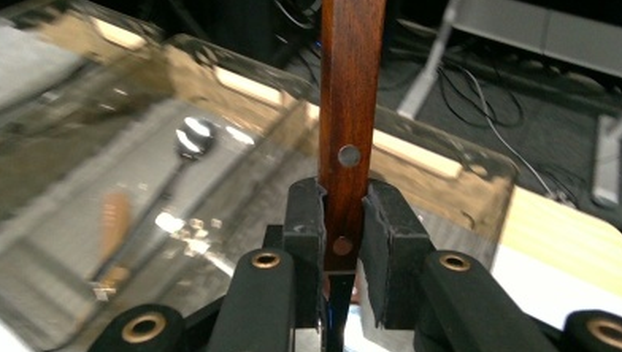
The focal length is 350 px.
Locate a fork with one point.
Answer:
(351, 110)

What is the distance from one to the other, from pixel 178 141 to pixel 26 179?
0.133 meters

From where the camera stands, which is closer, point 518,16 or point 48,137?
point 48,137

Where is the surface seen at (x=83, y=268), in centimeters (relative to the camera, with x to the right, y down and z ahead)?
(-17.8, 7.3, 26.5)

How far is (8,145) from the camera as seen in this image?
0.275 m

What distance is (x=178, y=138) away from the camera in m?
0.351

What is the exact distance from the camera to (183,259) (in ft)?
0.895

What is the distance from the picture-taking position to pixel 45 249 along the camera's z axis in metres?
0.274

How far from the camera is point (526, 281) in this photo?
277mm

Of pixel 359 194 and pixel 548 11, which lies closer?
pixel 359 194

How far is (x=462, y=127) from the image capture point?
1.410 m

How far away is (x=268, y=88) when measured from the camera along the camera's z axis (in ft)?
1.097

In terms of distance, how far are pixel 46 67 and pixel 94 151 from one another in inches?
6.64

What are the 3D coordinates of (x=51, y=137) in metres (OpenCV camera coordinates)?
(-0.239, -0.036, 0.312)

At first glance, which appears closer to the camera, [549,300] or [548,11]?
[549,300]

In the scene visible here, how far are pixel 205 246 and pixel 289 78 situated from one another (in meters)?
0.164

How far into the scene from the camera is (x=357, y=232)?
0.091 m

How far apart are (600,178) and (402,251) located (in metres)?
1.540
